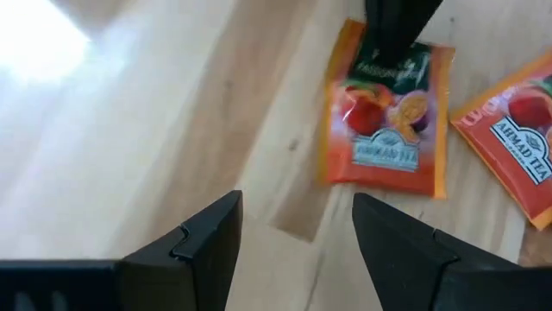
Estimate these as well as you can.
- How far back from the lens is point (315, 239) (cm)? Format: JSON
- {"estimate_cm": 13.0}
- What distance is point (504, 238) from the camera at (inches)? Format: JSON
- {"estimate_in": 5.0}
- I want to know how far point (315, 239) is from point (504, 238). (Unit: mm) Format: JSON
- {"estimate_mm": 87}
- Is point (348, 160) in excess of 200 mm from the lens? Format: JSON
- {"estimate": false}
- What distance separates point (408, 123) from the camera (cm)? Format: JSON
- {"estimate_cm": 13.6}
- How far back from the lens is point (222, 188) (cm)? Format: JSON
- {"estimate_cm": 13.7}
